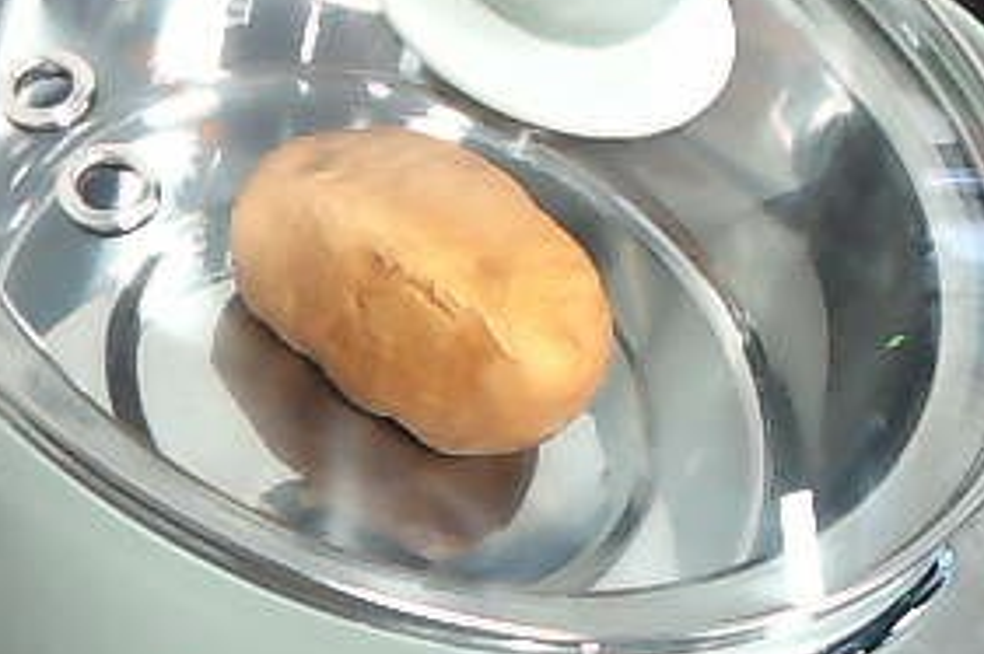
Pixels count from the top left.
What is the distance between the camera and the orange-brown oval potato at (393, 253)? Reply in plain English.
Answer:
Around 34.2 cm.
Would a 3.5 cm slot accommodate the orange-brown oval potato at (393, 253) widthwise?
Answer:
No
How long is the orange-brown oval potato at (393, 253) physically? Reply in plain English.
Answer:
Looks like 9.0 cm.
